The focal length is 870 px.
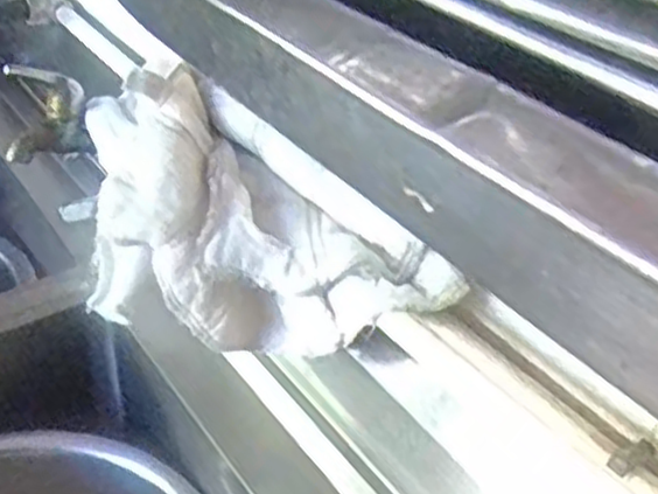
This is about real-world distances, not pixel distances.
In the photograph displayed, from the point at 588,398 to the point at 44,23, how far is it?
0.811 meters

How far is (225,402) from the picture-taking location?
0.835 meters

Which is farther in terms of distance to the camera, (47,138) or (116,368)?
(116,368)

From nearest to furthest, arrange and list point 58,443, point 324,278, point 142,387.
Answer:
point 324,278
point 58,443
point 142,387

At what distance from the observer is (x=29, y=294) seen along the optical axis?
83.7 centimetres

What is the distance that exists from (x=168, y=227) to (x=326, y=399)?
17.9 cm

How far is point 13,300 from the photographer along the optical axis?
2.707 feet

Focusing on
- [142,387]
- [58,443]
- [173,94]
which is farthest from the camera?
[142,387]

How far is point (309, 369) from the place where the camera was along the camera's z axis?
625 mm

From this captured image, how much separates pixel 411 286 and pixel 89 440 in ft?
1.391

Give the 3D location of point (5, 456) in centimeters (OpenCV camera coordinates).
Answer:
(-29.5, 19.0, 79.2)

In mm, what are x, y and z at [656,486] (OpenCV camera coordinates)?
(169, 123, 474)

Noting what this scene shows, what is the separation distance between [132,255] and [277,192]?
106mm

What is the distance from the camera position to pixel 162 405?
0.920 meters

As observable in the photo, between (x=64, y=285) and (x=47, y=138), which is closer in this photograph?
(x=47, y=138)

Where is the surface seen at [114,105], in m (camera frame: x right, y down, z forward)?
(-0.167, -0.110, 0.668)

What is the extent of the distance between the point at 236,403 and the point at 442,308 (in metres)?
0.337

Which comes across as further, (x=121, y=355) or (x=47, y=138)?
(x=121, y=355)

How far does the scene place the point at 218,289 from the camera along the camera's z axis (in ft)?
1.858

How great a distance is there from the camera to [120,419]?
90.9 cm

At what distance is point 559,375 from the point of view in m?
0.542

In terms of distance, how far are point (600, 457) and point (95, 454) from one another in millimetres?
494

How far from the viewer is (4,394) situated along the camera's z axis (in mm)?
835
